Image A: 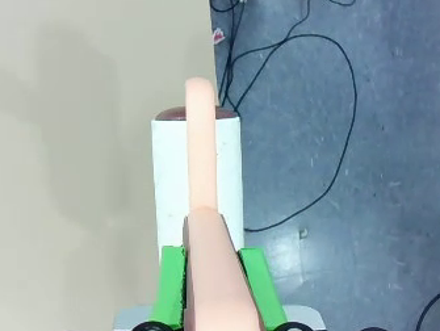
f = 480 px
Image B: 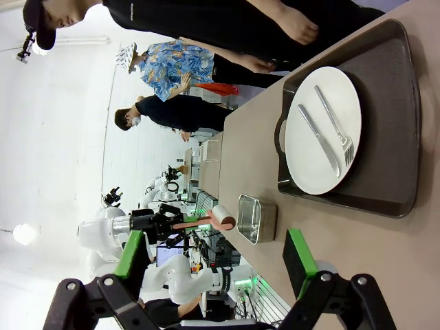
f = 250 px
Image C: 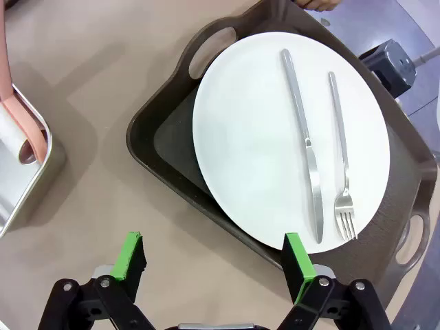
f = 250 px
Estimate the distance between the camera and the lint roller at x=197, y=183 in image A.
18.1 cm
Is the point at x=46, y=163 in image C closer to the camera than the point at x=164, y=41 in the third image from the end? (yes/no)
Yes
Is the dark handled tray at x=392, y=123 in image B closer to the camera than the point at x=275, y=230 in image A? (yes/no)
Yes
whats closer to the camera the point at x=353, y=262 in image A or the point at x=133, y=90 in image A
The point at x=133, y=90 in image A
